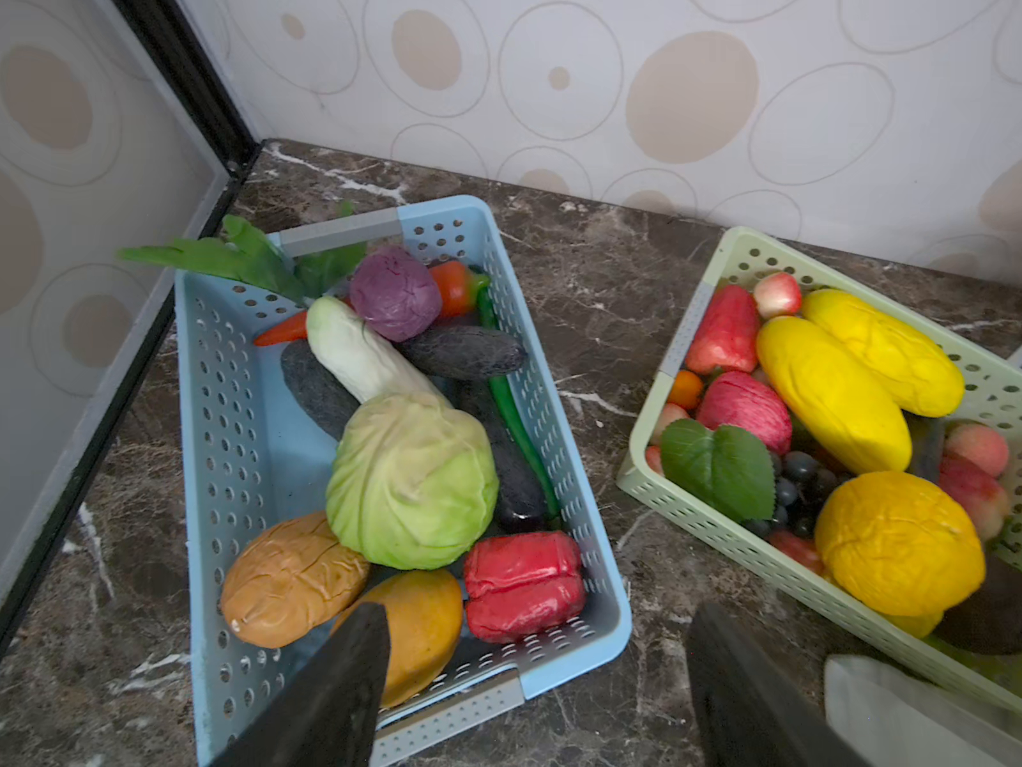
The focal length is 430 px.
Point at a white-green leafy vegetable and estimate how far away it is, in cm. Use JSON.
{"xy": [352, 349], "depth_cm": 28.4}
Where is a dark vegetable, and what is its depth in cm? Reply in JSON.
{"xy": [458, 353], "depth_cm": 29.5}
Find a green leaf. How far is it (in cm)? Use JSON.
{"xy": [718, 464], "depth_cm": 27.1}
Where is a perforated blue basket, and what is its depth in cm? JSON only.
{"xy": [258, 454], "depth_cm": 30.3}
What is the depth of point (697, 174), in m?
0.416
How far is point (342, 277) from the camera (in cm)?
31.6
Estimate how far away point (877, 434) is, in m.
0.277
